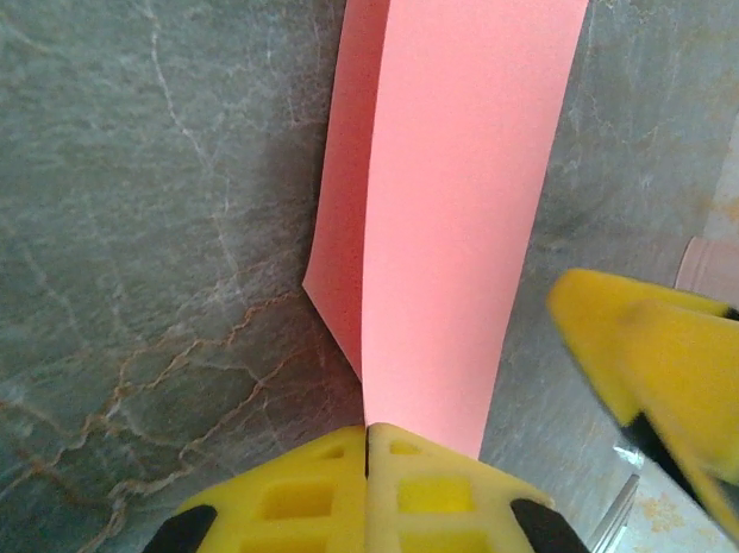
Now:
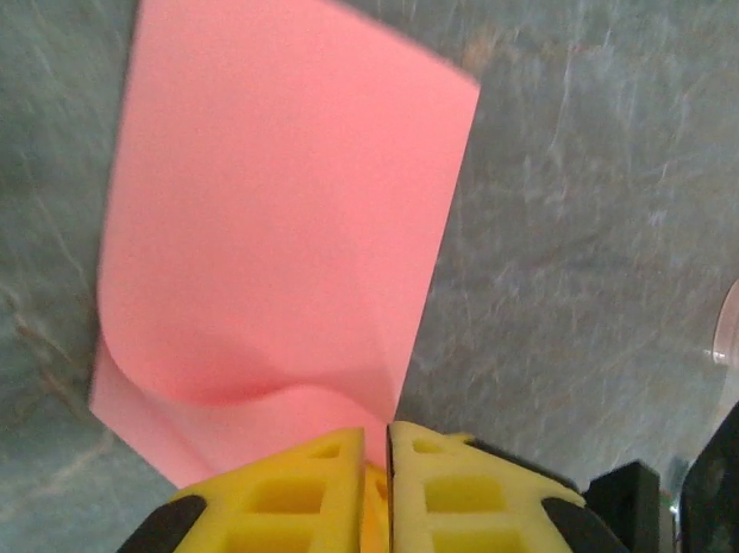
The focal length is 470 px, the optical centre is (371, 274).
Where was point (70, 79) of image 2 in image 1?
[35, 19]
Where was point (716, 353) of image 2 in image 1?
hidden
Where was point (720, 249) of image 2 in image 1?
[685, 208]
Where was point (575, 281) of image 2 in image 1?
[580, 253]
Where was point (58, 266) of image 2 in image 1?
[39, 305]
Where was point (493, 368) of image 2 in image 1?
[510, 352]
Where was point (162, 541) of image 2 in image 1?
on the gripper
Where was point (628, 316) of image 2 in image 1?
hidden
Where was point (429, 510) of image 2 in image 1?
on the gripper
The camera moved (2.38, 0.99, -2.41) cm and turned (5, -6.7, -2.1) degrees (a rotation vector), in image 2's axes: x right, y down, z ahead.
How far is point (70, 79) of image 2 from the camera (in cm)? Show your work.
Same point in image 1: (35, 19)
Lens distortion: small
Without the rotation = (35, 19) rotated by (-5, 6.7, 2.1) degrees = (131, 75)
Parallax in x = 131 − 70 = 61 px
Pixels from centre = 131 − 371 = -240 px
Depth = (focal length × move right − pixels from centre × move ahead) ÷ parallax = (470 × 2.38 − (-240) × (-2.41)) ÷ 61 = (1118.6 − 578.4) ÷ 61 = 540.2 ÷ 61 = 8.9 cm
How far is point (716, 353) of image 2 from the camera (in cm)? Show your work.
Same point in image 1: hidden, so can't triangulate
Estimated depth ≈ 48.0 cm
